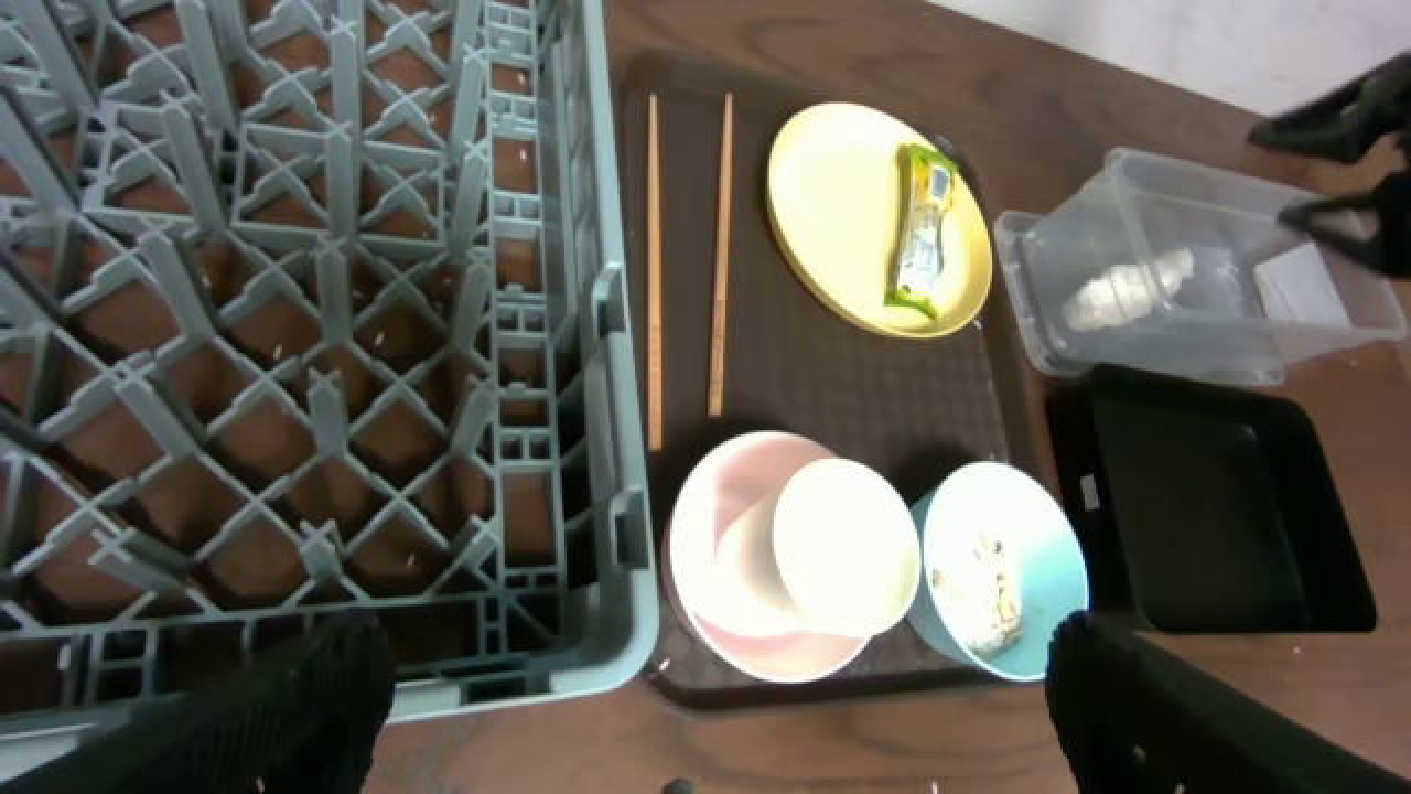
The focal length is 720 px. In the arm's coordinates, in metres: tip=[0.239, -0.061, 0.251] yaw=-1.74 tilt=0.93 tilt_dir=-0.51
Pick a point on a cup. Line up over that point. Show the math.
Cup: at (821, 550)
Going straight down, the gripper lands at: (494, 680)
Gap right in the image ≈ 0.130 m
Gap up in the image ≈ 0.055 m
Image right, in the arm's axes = (cos(yaw), sin(yaw)) = (cos(-1.74), sin(-1.74)) = (-0.168, -0.986)
Image up, in the arm's axes = (-sin(yaw), cos(yaw)) = (0.986, -0.168)
Move = gap right · image right + gap up · image up = 0.130 · (-0.168, -0.986) + 0.055 · (0.986, -0.168) = (0.032, -0.137) m
New position = tip + move = (0.239, -0.061) + (0.032, -0.137) = (0.271, -0.198) m
Length of the move = √(0.032² + (-0.137)²) = 0.141 m
Lined up before moving (within 0.02 m)? 0.141 ≥ 0.02, so no
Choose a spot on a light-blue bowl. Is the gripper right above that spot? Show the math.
Light-blue bowl: at (986, 497)
Going straight down, the gripper lands at: (494, 680)
Gap right in the image ≈ 0.289 m
Gap up in the image ≈ 0.111 m
Image right, in the arm's axes = (cos(yaw), sin(yaw)) = (cos(-1.74), sin(-1.74)) = (-0.168, -0.986)
Image up, in the arm's axes = (-sin(yaw), cos(yaw)) = (0.986, -0.168)
Move = gap right · image right + gap up · image up = 0.289 · (-0.168, -0.986) + 0.111 · (0.986, -0.168) = (0.061, -0.304) m
New position = tip + move = (0.239, -0.061) + (0.061, -0.304) = (0.300, -0.365) m
Length of the move = √(0.061² + (-0.304)²) = 0.310 m
Lined up (within 0.02 m)? 0.310 ≥ 0.02, so no
